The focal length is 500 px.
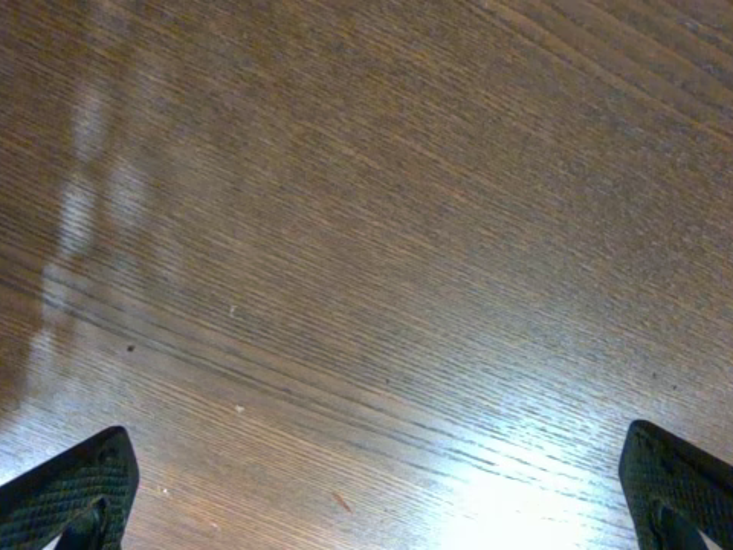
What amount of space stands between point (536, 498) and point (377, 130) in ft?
0.571

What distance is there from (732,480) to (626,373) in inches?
5.48

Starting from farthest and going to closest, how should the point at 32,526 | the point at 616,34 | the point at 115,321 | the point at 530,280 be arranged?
the point at 115,321
the point at 530,280
the point at 616,34
the point at 32,526

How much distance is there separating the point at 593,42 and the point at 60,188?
19.8 centimetres

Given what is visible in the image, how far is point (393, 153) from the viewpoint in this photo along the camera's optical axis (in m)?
0.175

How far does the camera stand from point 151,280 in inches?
7.89

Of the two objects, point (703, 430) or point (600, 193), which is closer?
point (600, 193)

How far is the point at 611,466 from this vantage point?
0.211 m

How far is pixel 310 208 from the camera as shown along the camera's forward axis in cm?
18.5

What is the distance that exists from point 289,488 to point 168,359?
81 millimetres

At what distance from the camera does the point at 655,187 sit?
0.560 ft

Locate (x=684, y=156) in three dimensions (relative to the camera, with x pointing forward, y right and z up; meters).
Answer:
(0.166, 0.110, 0.041)

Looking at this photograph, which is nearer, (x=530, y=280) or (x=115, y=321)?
(x=530, y=280)

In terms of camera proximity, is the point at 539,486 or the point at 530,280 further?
the point at 539,486

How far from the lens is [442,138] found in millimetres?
172

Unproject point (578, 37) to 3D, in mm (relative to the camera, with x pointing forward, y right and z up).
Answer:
(158, 68, 77)

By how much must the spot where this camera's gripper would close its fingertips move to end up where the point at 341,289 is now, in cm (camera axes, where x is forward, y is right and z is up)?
(9.9, -1.2, 2.8)

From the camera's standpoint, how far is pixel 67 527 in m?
0.078

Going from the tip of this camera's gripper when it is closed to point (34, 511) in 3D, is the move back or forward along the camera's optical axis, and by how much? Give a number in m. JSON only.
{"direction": "back", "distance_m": 0.025}

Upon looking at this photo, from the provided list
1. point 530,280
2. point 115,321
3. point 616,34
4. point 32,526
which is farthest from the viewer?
point 115,321

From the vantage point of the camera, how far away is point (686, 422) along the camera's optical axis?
0.657 feet

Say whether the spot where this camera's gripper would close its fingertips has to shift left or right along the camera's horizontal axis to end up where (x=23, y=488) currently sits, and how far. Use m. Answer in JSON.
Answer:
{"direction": "left", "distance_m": 0.050}

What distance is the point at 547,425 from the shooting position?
206mm

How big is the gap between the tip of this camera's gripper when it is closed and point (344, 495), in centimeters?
15.0

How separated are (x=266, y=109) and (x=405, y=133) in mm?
49

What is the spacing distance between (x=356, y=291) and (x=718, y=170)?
136 mm

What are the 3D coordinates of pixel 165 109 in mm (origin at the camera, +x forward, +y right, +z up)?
(177, -71, 59)
